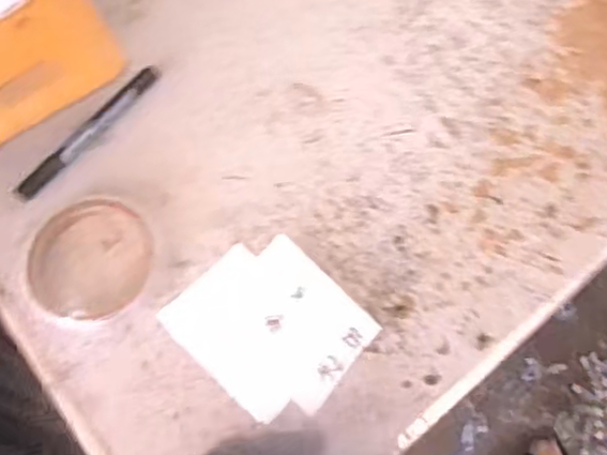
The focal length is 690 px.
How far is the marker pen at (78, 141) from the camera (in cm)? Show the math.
Opposite edges: (19, 199), (156, 68)
Physical span across the view ≈ 15.1 cm
Apparent span = √((156 - 19)² + (199 - 68)²) = 190 px
Distance = focal length · physical span / apparent span = 690 · 15.1 / 190 = 54.8 cm
